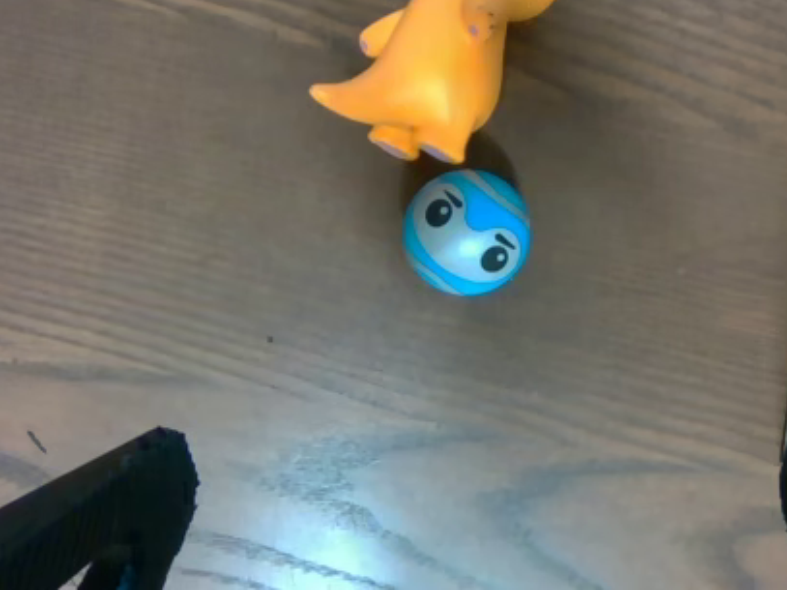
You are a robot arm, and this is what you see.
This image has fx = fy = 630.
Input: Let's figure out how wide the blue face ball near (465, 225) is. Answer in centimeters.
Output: 5.5 centimeters
